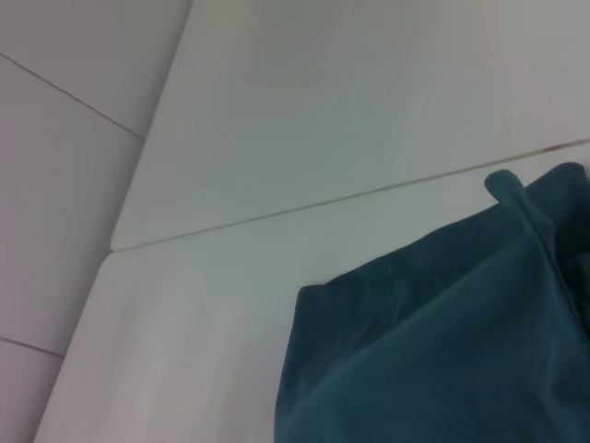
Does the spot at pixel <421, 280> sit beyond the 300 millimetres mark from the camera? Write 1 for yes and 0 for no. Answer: 1
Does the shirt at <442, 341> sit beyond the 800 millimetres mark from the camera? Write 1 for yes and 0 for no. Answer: 0
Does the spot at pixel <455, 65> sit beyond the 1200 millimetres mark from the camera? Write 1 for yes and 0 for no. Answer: 0
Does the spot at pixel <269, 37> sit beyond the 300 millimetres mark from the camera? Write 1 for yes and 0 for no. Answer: 1
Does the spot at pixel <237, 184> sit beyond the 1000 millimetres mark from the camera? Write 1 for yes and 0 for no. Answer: 0
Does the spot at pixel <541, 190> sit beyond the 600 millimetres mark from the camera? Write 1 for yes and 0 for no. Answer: 0
